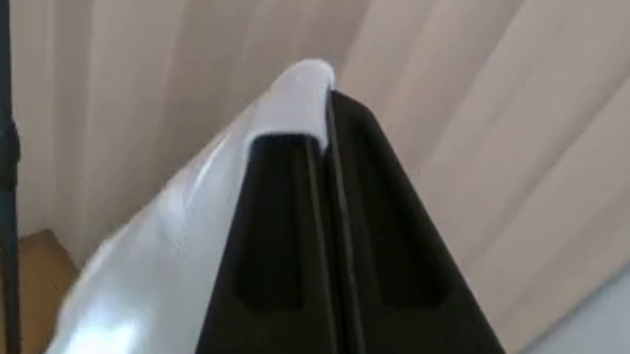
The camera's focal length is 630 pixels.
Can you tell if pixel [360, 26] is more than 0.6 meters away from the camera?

Yes.

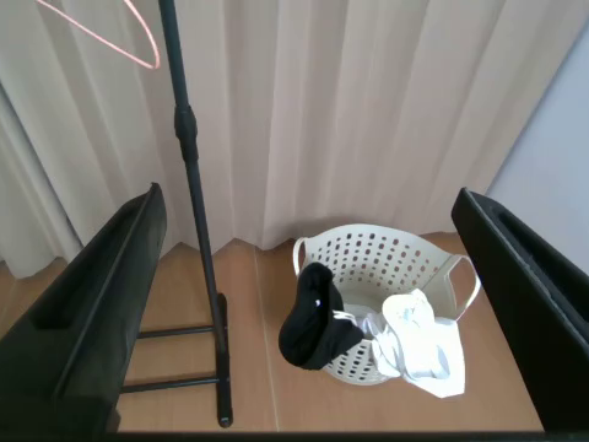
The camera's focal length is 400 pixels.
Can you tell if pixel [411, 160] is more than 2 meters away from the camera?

No.

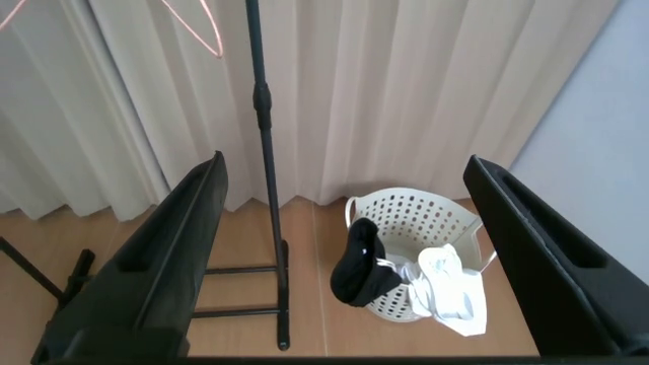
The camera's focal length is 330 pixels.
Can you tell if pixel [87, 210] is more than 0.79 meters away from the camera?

Yes.

